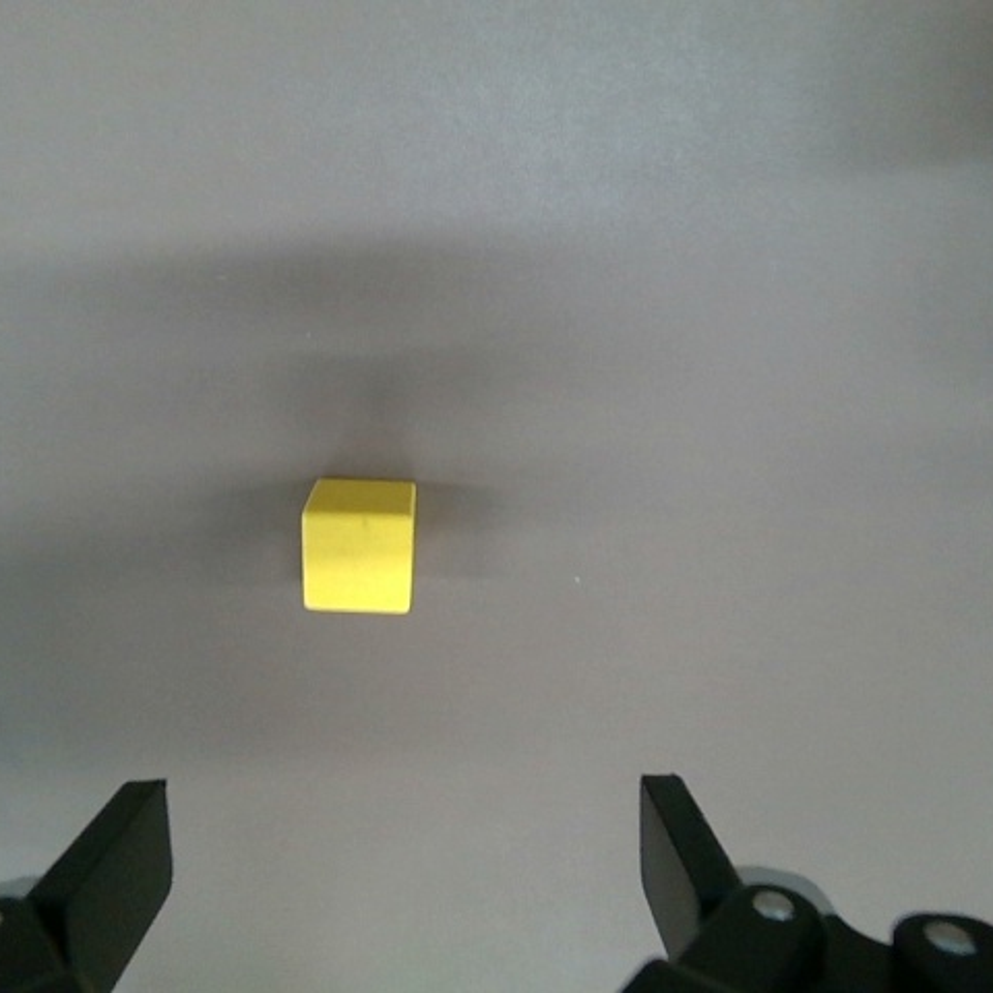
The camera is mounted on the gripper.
left or right of the jaws: the block
Answer:
Left
As viewed from the wrist camera, by how much is the block above or below the gripper's line?
Answer:
Up: 15 mm
What forward distance along the approach axis separates the fingertips from the block?
Answer:
202 mm
